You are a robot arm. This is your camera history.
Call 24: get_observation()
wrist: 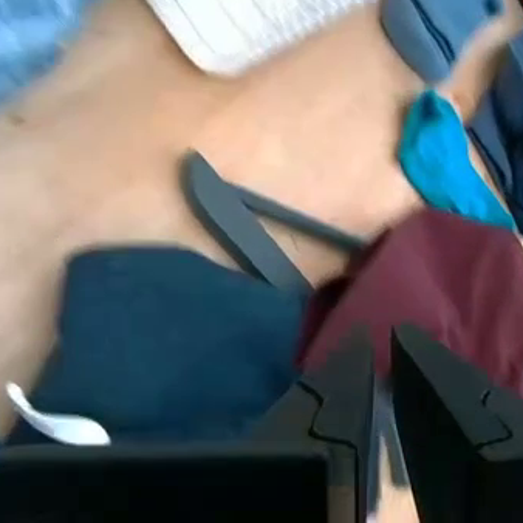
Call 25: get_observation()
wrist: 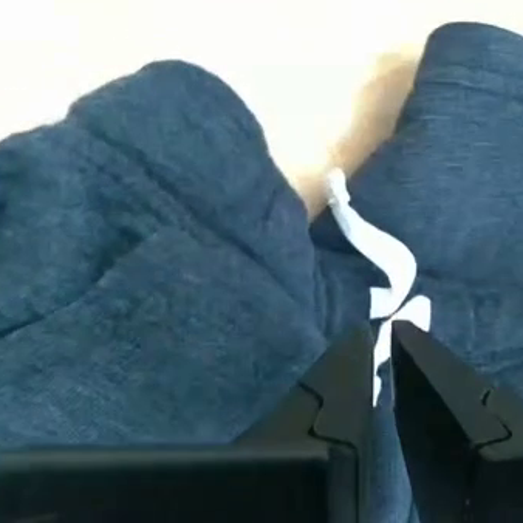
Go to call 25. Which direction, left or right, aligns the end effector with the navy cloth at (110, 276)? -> Relative to the end effector, the navy cloth at (110, 276) falls on the left.
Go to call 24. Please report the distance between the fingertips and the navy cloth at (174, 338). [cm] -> Measured from the fingertips, the navy cloth at (174, 338) is 13.9 cm away.
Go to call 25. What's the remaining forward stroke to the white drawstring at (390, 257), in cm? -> Counting only the direction the gripper points, the white drawstring at (390, 257) is ahead of the jaw tips by 4.3 cm.
